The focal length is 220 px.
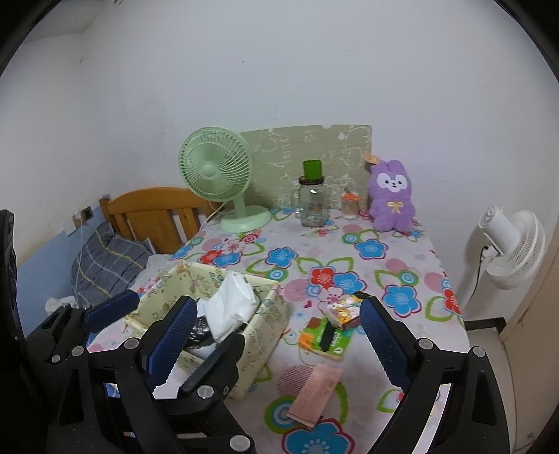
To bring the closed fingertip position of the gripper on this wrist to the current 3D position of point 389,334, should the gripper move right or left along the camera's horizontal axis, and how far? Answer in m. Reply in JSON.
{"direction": "right", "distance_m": 0.046}

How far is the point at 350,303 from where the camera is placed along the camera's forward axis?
1.026 ft

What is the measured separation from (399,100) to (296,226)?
51.7 cm

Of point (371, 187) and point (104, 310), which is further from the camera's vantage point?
point (371, 187)

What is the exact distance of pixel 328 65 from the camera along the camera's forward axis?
47.8cm

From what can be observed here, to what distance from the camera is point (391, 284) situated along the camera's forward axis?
38.0 cm

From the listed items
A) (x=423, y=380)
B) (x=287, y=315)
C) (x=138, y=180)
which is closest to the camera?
(x=423, y=380)

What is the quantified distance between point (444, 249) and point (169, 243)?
127.0 centimetres

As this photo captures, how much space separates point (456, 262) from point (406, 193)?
1.498 ft

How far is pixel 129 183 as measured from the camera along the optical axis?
0.940m

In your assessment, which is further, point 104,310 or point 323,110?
point 323,110

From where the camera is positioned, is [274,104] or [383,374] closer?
[383,374]

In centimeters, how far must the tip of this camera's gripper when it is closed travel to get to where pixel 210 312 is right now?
20.3

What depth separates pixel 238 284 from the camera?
28.6 cm

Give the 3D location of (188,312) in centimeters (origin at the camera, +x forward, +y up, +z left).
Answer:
(9.8, -3.7, 4.5)

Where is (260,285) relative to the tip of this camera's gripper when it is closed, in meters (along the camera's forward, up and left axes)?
(0.176, -0.029, 0.026)

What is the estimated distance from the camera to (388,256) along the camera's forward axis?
456 mm

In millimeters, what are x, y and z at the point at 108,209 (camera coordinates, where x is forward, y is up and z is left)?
(1074, 193, 1102)

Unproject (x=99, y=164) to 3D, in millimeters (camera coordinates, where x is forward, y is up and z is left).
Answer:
(942, 469, 1115)

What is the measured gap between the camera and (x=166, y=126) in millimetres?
719

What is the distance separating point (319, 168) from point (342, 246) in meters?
0.216

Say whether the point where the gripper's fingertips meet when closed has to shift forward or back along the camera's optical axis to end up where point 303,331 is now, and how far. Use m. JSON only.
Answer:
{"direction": "forward", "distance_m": 0.171}

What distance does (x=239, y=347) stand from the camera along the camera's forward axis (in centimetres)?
10.4

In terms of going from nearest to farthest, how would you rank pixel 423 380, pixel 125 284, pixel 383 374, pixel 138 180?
pixel 423 380, pixel 383 374, pixel 125 284, pixel 138 180

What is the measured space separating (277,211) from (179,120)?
54.1 cm

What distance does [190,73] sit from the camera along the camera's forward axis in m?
0.577
